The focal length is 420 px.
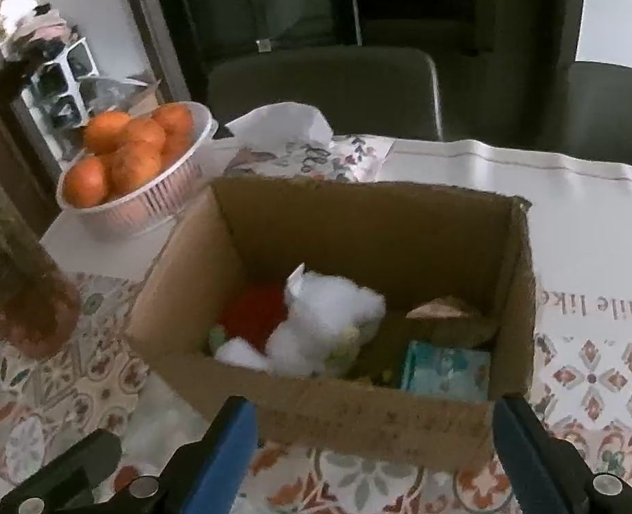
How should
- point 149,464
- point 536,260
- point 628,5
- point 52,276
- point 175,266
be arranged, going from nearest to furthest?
1. point 175,266
2. point 149,464
3. point 536,260
4. point 52,276
5. point 628,5

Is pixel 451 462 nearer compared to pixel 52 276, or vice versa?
pixel 451 462

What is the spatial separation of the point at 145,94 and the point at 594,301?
1.70 metres

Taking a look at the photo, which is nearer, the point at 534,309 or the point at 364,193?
the point at 534,309

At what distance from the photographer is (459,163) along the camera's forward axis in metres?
0.52

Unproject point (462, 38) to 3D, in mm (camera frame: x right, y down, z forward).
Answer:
(506, -812, 1336)

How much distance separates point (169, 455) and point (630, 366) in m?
0.43

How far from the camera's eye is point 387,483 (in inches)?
11.32

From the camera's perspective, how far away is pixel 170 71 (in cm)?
158.6

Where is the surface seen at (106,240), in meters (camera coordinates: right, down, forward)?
(-0.299, -0.028, 0.551)

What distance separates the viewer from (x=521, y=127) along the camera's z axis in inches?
59.81

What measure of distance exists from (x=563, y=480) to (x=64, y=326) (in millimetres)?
530

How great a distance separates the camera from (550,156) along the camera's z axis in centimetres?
50.2

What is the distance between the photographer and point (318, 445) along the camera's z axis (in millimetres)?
298

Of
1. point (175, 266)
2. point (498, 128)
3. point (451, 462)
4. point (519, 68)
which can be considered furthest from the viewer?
point (498, 128)

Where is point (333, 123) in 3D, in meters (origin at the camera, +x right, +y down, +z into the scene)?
(0.022, -0.199, 0.609)

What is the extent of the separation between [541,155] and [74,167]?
24.50 inches

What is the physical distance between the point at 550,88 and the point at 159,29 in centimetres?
149.1

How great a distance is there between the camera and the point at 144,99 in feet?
5.08

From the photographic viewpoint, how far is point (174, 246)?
0.943 ft

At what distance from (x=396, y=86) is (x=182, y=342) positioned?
44.9 centimetres

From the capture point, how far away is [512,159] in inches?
20.10

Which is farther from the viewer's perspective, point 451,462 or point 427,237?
point 427,237
